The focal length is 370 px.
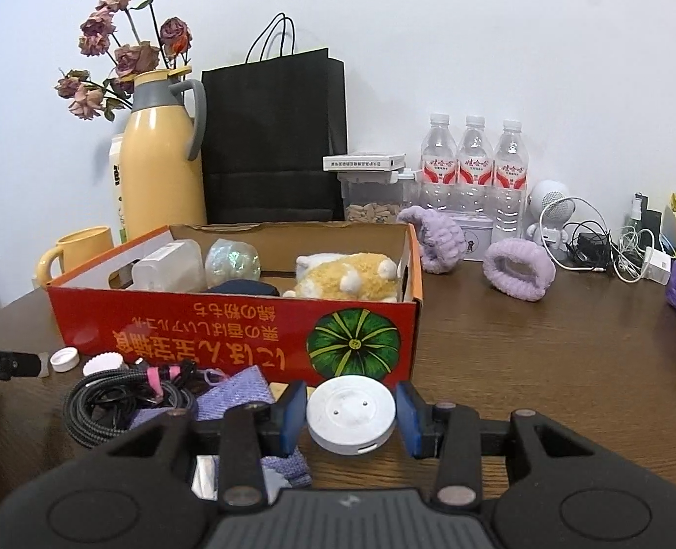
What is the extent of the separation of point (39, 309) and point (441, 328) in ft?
1.722

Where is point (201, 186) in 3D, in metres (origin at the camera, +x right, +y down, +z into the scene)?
(-0.221, -0.144, 0.553)

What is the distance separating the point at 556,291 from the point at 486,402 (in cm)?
26.4

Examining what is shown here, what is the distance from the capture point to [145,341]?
255mm

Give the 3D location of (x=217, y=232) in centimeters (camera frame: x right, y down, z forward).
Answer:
(-15.8, -5.7, 46.0)

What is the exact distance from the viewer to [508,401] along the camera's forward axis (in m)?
0.222

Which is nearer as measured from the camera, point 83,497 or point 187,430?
point 83,497

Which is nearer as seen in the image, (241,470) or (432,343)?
(241,470)

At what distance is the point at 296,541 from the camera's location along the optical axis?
0.142 ft

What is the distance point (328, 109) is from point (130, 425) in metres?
0.492

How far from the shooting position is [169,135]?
1.564 feet

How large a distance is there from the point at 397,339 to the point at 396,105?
20.48 inches

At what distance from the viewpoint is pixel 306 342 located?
228mm

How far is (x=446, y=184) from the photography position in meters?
0.578

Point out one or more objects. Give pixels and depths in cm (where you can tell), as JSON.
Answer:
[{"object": "coiled black cable", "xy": [120, 396]}, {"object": "red cardboard box", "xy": [252, 336], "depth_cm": 23.4}, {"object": "white round disc", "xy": [350, 414], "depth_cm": 12.8}]

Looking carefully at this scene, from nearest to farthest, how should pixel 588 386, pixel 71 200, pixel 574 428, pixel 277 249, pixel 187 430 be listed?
pixel 187 430, pixel 574 428, pixel 588 386, pixel 277 249, pixel 71 200

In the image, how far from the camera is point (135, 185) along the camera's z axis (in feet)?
1.584

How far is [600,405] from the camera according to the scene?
202mm
